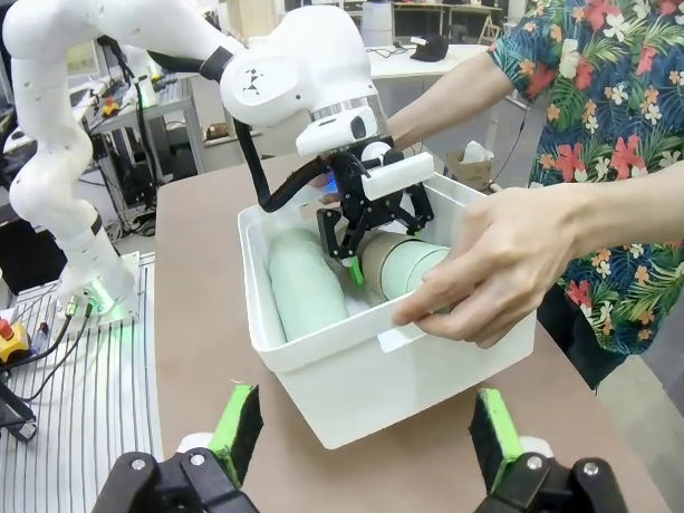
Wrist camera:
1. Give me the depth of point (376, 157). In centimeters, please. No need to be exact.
40 cm
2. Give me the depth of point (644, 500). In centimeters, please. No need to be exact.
35 cm
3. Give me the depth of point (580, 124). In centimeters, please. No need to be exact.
52 cm
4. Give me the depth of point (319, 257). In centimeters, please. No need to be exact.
52 cm
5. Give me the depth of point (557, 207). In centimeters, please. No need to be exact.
25 cm
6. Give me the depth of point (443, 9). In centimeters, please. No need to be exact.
609 cm
